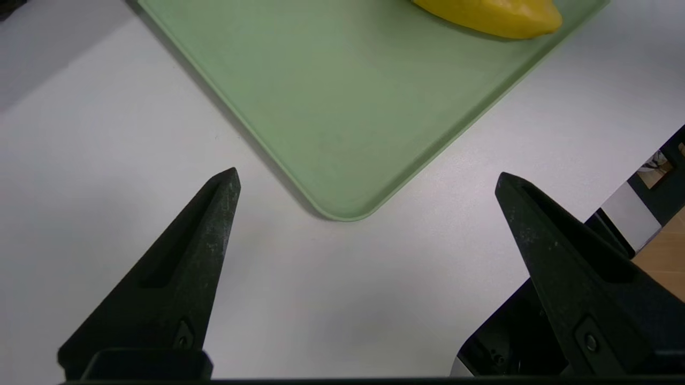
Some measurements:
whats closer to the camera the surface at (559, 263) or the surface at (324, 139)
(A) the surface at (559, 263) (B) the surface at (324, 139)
A
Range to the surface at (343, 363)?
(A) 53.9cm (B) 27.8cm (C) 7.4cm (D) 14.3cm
B
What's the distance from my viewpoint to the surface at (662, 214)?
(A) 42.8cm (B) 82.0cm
A
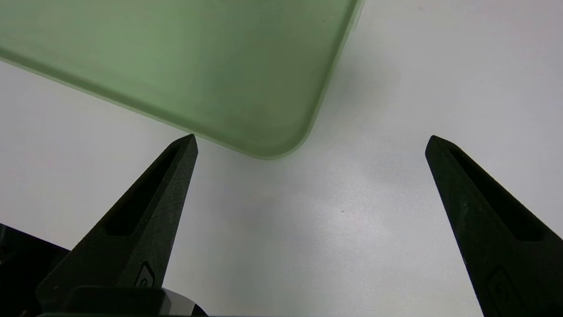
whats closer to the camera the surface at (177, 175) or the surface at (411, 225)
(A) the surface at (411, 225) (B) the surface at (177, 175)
B
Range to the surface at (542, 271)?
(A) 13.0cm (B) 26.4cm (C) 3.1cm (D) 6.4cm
D
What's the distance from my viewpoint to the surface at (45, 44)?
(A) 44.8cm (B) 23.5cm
B
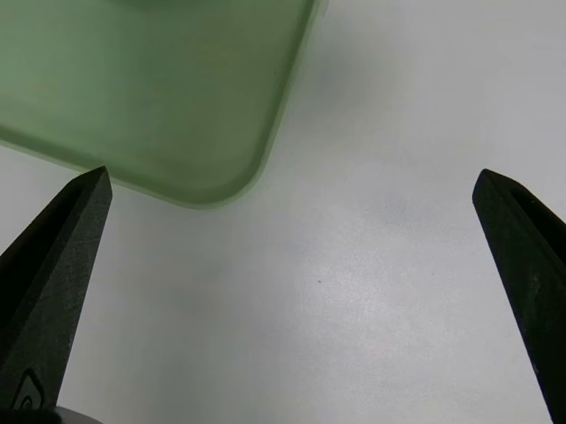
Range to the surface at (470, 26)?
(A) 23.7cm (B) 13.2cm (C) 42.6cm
A
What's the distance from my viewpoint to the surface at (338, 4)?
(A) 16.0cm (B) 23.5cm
B
